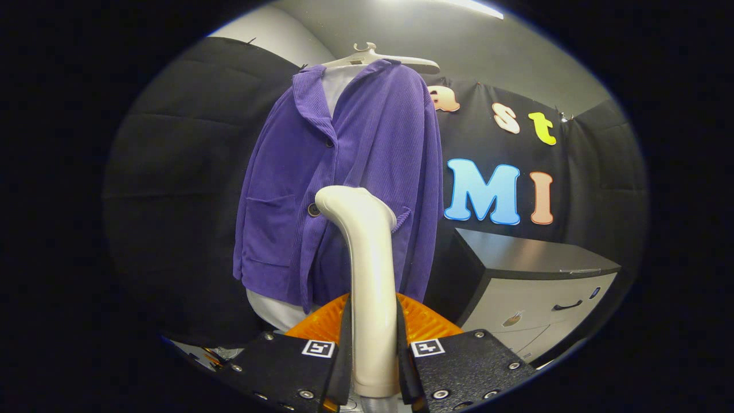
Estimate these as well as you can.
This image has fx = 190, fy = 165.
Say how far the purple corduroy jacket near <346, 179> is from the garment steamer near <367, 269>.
It comes to 0.183 m.
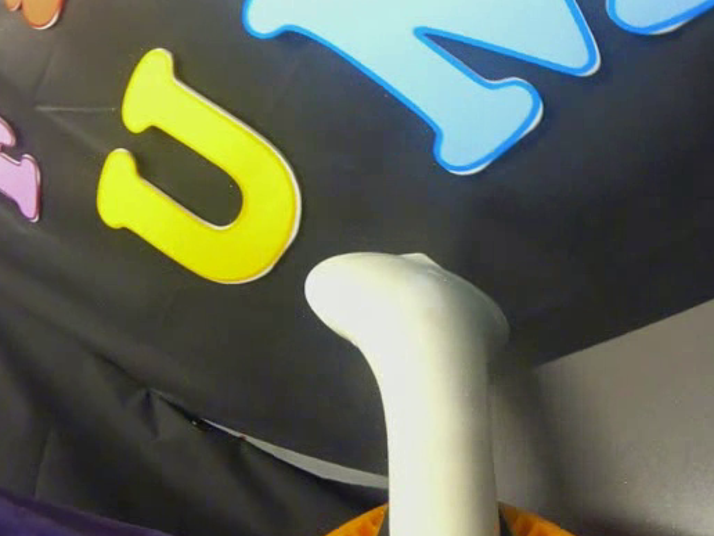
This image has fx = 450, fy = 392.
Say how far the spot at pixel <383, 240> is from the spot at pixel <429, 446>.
It comes to 0.390 m.
